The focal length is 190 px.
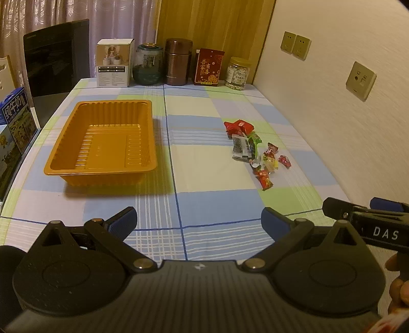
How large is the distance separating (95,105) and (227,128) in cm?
37.5

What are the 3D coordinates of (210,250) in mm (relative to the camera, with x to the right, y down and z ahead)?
(19, 145, 291)

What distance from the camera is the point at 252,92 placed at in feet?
2.761

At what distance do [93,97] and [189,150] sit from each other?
437 millimetres

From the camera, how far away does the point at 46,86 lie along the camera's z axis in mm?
718

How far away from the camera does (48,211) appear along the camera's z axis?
0.891 feet

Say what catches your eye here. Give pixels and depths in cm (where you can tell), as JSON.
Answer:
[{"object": "empty orange plastic tray", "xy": [102, 143], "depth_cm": 43.0}, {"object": "wall", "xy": [332, 103], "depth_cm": 47.1}, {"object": "candy jar", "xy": [237, 73], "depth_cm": 77.3}, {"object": "brown canister", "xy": [177, 61], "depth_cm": 69.1}, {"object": "glass jar", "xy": [148, 64]}, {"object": "red packet", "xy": [210, 67], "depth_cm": 73.6}]

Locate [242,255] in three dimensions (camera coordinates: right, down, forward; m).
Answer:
(0.074, 0.158, 0.290)

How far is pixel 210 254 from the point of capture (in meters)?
0.286

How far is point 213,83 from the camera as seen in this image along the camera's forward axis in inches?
31.38

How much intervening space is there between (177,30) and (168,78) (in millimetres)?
223

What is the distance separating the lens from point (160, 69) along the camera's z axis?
710 millimetres

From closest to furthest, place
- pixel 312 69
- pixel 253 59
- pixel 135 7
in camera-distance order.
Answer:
pixel 312 69, pixel 253 59, pixel 135 7

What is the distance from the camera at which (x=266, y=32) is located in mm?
729

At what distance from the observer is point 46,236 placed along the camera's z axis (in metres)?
0.065

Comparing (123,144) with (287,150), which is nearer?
(123,144)

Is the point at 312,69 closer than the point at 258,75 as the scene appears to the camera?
Yes

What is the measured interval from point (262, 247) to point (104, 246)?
12.04 inches
